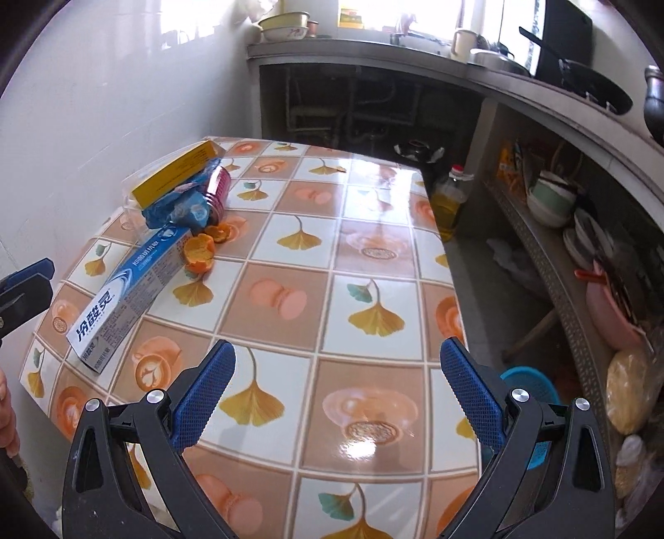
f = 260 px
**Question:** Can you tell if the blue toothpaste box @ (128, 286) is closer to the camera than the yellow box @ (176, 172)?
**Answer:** yes

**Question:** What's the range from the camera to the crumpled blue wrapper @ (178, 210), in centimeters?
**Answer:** about 24.9 centimeters

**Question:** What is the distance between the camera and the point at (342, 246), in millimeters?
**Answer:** about 305 millimeters

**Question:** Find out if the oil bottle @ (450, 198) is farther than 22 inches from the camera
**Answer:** yes

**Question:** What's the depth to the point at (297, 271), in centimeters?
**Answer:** about 27.3 centimeters

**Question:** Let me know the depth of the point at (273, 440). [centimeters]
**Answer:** about 15.5 centimeters

